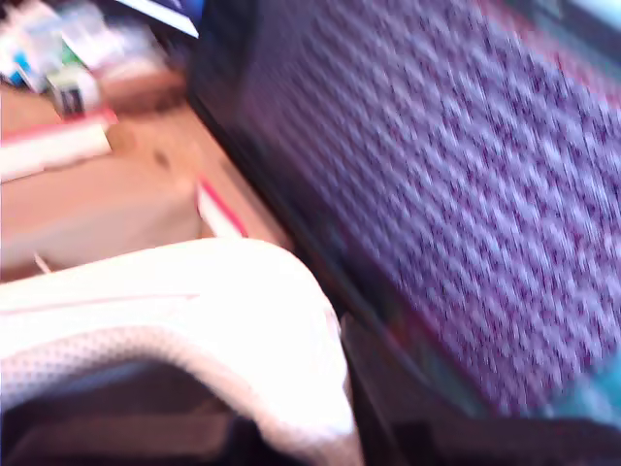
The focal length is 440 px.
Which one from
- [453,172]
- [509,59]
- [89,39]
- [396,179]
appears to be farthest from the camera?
[89,39]

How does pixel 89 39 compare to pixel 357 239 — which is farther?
pixel 89 39

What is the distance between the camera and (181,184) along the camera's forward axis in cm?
42.5

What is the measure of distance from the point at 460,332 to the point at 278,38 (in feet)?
0.875

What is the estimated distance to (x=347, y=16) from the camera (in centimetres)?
30.2

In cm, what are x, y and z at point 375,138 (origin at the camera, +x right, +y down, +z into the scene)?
(4.2, -6.7, 31.1)

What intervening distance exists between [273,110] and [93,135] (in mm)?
283

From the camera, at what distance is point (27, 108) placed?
22.96 inches

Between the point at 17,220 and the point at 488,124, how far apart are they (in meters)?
0.361

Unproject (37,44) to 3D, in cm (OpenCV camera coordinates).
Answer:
(-34.8, -23.6, 55.2)

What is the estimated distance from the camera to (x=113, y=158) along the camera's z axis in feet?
1.689

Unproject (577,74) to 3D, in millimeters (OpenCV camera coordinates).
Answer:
(124, -75, 211)

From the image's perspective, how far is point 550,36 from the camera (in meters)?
0.215

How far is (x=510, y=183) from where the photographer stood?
24.8 centimetres

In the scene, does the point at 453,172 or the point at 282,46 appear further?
the point at 282,46

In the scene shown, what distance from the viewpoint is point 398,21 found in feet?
0.899

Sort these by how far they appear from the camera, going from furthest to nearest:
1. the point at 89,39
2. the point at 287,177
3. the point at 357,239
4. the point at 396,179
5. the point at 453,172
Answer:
1. the point at 89,39
2. the point at 287,177
3. the point at 357,239
4. the point at 396,179
5. the point at 453,172

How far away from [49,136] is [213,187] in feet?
0.778

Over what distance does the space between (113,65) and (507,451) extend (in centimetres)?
67.5

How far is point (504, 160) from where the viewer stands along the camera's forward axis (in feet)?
0.812

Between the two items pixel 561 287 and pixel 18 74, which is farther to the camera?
pixel 18 74

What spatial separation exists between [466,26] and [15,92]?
0.605 metres

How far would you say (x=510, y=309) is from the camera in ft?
0.877
